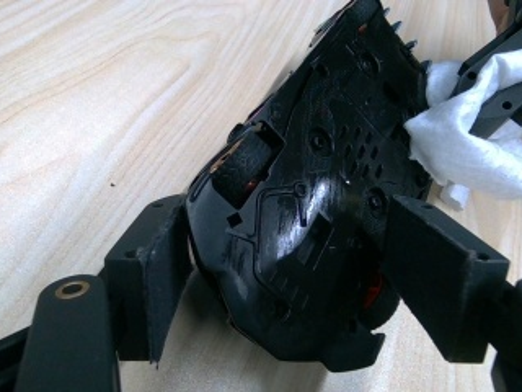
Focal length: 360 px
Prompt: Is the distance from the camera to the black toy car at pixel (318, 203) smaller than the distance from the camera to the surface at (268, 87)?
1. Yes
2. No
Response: 1.

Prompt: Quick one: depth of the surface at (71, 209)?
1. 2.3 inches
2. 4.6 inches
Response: 2.

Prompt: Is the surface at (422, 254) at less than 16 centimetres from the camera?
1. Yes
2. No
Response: 1.

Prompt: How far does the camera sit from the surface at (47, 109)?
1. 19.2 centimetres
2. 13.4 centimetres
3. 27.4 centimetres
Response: 2.

